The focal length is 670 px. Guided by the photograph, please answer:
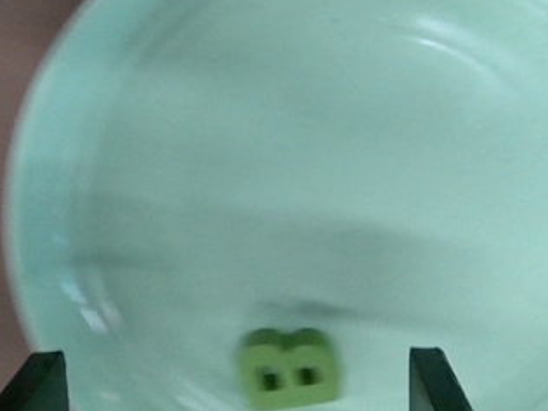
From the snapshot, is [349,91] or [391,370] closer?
[349,91]

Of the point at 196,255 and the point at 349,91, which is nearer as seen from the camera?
the point at 349,91

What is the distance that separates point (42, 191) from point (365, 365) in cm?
11.1

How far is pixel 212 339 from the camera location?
21.8cm

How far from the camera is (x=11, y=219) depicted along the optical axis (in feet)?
0.611

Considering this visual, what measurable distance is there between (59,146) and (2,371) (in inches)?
3.65

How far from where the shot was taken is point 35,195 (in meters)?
0.188

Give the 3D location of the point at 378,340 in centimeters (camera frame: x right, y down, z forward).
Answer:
(3.2, 4.1, 21.3)

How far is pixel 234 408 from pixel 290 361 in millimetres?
26

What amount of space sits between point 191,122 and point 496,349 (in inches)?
4.52

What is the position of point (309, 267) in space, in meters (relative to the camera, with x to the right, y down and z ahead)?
(0.011, 0.018, 0.207)

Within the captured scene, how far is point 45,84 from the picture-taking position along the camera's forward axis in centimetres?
17.2

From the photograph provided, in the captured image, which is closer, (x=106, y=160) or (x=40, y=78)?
(x=40, y=78)

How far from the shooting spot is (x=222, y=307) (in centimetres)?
21.4

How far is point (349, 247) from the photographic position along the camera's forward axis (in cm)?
20.3

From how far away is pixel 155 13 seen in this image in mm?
176

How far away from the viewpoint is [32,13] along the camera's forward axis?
0.191m
